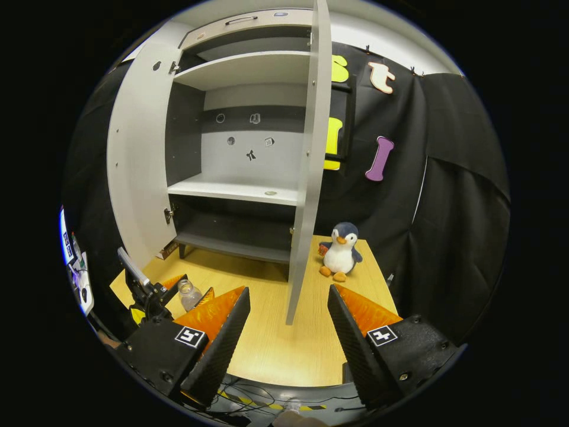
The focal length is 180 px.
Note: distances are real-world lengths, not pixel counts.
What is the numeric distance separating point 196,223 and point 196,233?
83 millimetres

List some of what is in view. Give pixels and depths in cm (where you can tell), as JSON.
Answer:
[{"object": "plush penguin", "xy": [341, 249], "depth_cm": 56.6}, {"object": "bottle", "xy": [189, 293]}]

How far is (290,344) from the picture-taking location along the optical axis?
1.078 feet

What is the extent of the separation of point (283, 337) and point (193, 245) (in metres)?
0.423

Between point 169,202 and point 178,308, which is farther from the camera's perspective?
point 169,202

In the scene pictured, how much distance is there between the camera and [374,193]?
92.6 centimetres

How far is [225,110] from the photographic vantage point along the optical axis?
545 mm

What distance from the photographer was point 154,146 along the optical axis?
391 mm

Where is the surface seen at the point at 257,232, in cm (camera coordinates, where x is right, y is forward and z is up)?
(-9.2, 60.9, -7.4)

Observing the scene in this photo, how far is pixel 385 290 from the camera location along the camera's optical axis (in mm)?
509

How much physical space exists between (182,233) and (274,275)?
381 millimetres

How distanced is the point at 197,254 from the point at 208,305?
2.119 ft

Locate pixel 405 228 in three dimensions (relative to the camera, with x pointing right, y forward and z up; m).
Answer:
(0.801, 0.975, -0.089)

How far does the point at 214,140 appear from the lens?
61.0 cm

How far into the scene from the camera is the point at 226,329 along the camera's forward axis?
0.259 feet

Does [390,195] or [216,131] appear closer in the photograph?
[216,131]

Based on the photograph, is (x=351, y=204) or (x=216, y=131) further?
(x=351, y=204)

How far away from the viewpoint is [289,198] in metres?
0.422
